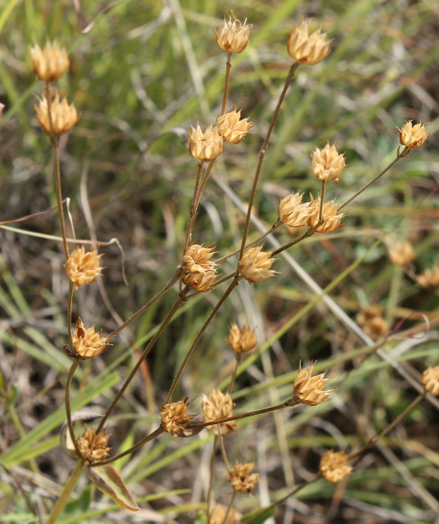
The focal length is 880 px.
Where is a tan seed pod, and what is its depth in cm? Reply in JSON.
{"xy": [49, 61], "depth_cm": 10.7}
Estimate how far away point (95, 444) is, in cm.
13.0
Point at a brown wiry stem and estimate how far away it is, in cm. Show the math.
Pixel: (263, 156)
Edges: (236, 271), (295, 62)
Apparent size = sqrt((295 - 236)^2 + (271 - 62)^2) = 217 px
Real size: about 2.8 cm
Depth = focal length * real size / apparent size = 880 * 2.8 / 217 = 11.4 cm
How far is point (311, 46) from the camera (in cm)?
11.7
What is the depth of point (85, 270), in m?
0.118
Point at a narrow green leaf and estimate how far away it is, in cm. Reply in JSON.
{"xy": [112, 486], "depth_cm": 13.0}
